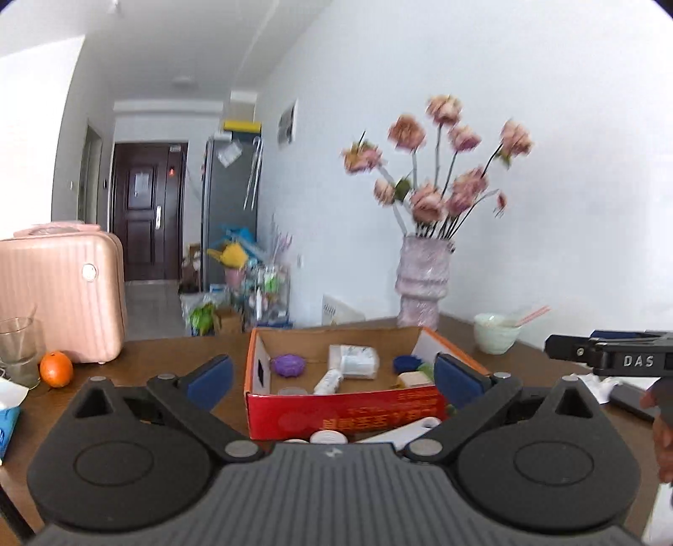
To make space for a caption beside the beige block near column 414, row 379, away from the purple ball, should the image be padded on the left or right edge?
right

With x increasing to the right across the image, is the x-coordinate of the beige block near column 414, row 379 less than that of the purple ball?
no

